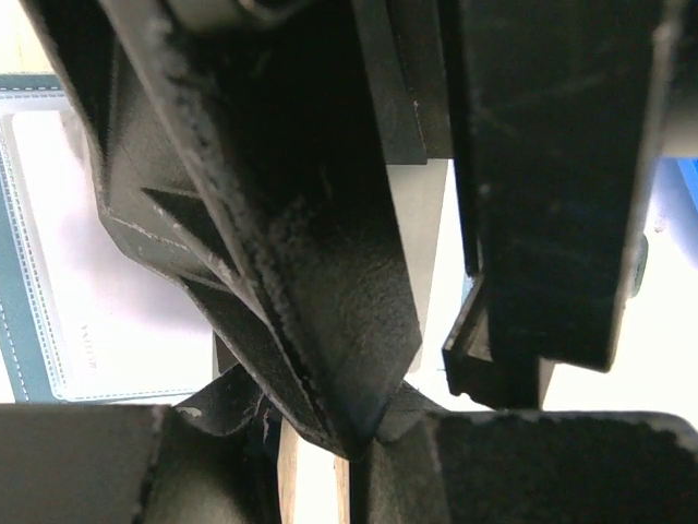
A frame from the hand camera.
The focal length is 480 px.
From the camera, how far is pixel (232, 323)? Use a full sentence. In camera coordinates, pixel (232, 323) has a depth of 74 millimetres.
How far away from the viewer does pixel (458, 295) sit? Use a full sentence. Pixel (458, 295) lies at roughly 177 millimetres from the camera.
Check whether the distance from the camera to pixel (39, 449) is below 20 millimetres. no
